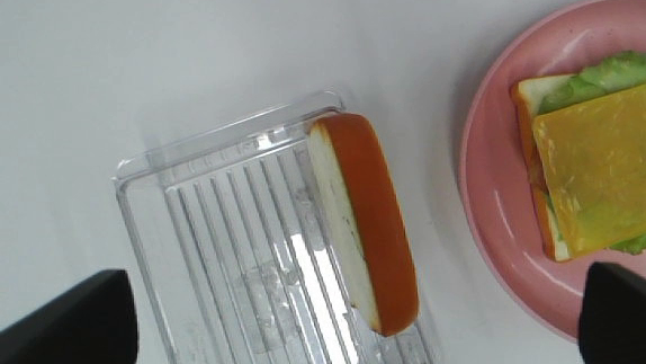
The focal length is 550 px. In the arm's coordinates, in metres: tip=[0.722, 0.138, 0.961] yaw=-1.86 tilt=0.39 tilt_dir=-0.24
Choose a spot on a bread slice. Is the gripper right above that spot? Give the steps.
Bread slice: pixel (356, 189)
Going straight down, the gripper lands at: (356, 248)
Offset right in the picture ≈ -0.001 m
Offset up in the picture ≈ 0.023 m
Picture right, in the arm's axes = (cos(yaw), sin(yaw)) = (cos(-1.86), sin(-1.86)) = (-0.285, -0.958)
Picture up, in the arm's axes = (-sin(yaw), cos(yaw)) = (0.958, -0.285)
Move = offset right × picture right + offset up × picture up = -0.001 × (-0.285, -0.958) + 0.023 × (0.958, -0.285) = (0.022, -0.006) m
New position = tip + move = (0.722, 0.138) + (0.022, -0.006) = (0.744, 0.132) m
Length of the move = √(0.022² + (-0.006)²) = 0.023 m
Lined up (within 0.02 m)? 0.023 ≥ 0.02, so no
